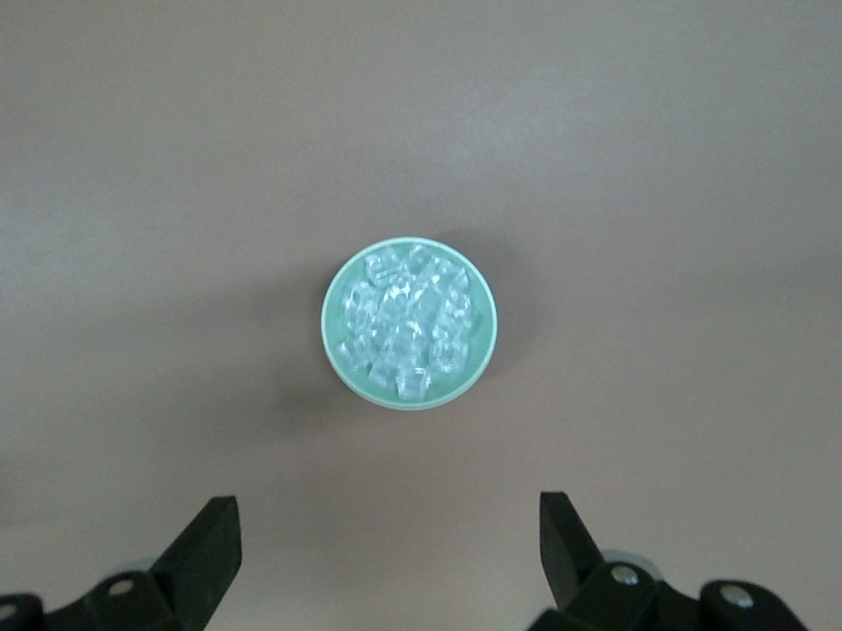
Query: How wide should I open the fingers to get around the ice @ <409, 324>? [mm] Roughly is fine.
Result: about 109 millimetres
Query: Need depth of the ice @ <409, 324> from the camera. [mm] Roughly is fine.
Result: about 406 millimetres
